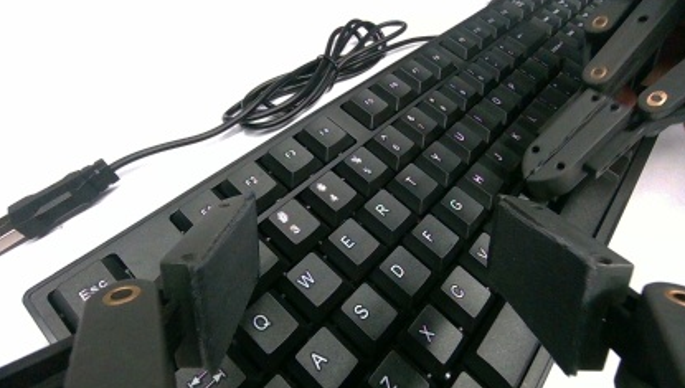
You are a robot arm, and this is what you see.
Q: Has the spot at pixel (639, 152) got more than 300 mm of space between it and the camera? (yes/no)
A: no
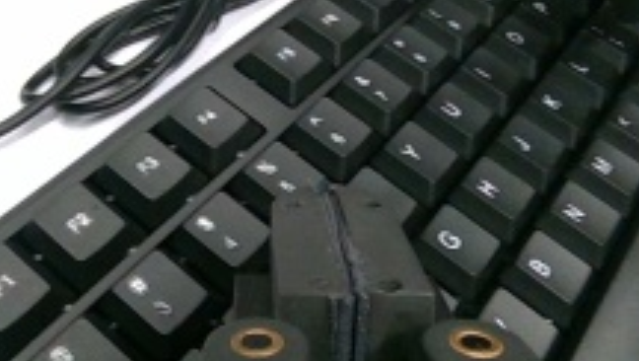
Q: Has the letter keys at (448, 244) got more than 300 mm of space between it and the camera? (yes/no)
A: no
